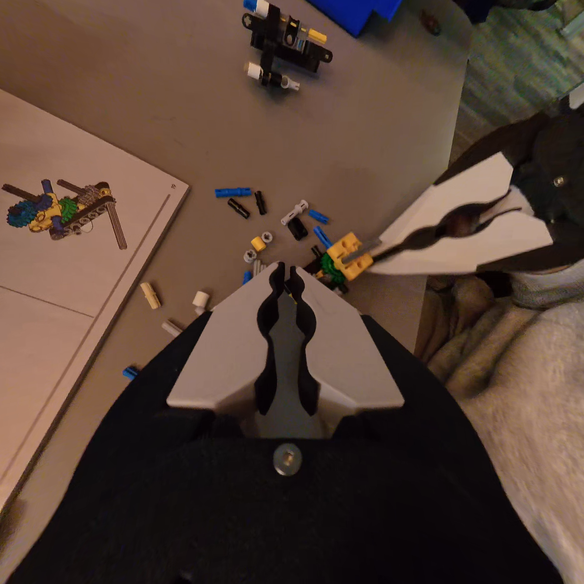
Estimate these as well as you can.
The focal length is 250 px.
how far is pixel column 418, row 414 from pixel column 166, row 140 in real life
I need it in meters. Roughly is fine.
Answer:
About 0.20 m
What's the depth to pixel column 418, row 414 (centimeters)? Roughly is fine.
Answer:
About 6 cm
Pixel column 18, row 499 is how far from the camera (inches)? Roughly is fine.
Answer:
About 4 in
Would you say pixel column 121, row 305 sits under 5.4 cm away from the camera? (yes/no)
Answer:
No
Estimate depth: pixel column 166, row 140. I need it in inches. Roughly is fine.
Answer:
About 6 in
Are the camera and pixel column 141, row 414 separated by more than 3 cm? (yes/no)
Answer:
Yes
